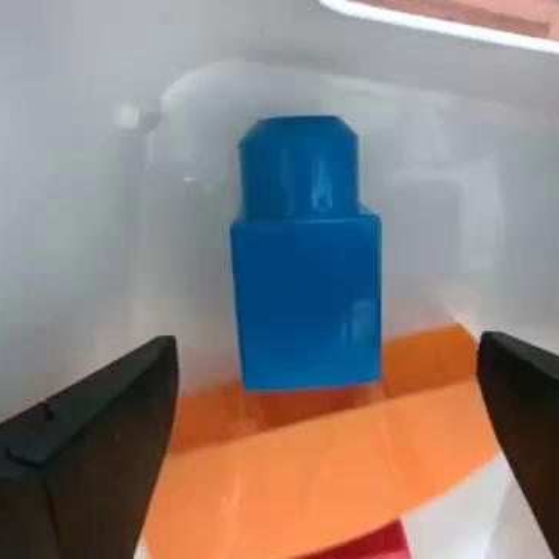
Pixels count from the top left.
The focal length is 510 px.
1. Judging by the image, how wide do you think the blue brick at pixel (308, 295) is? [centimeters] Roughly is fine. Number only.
3
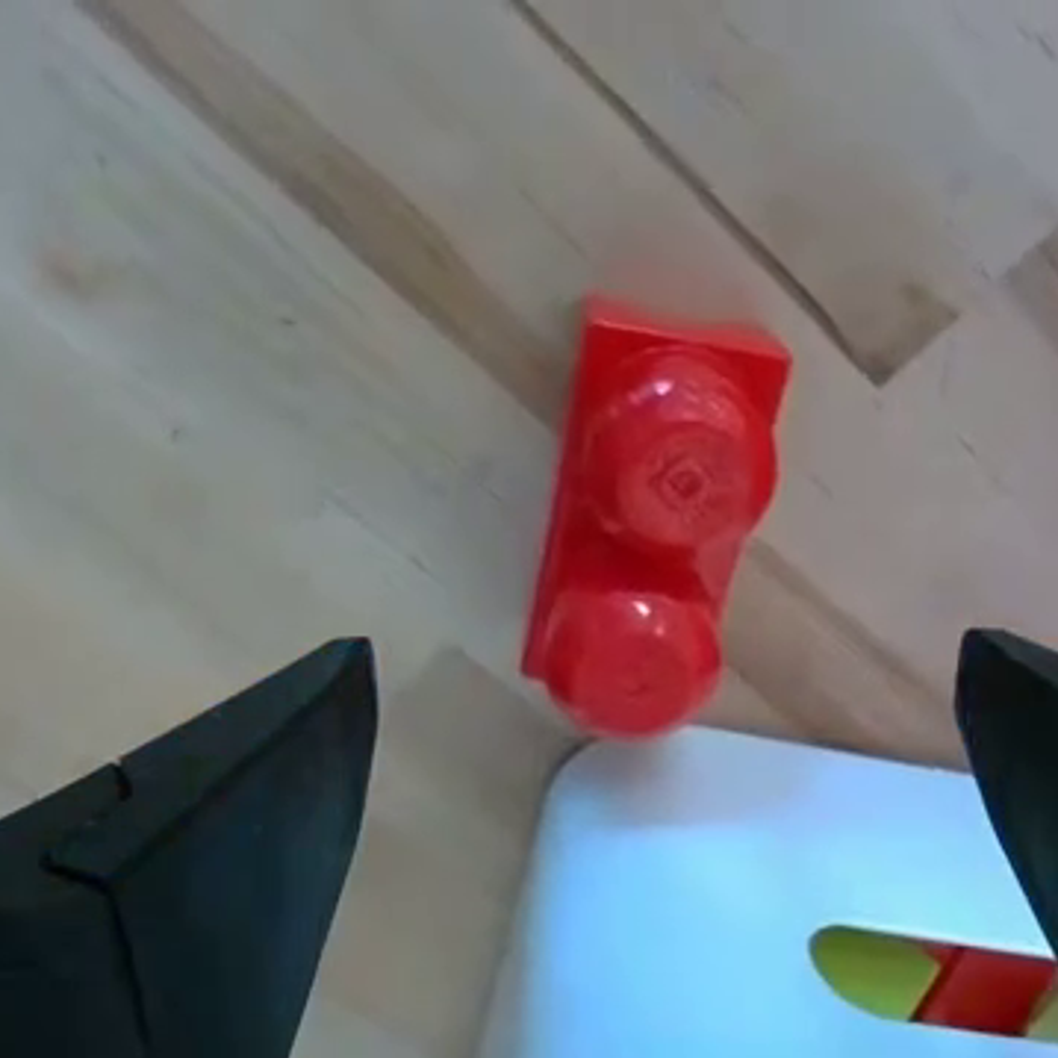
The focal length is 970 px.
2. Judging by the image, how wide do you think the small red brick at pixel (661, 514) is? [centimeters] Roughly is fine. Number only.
3
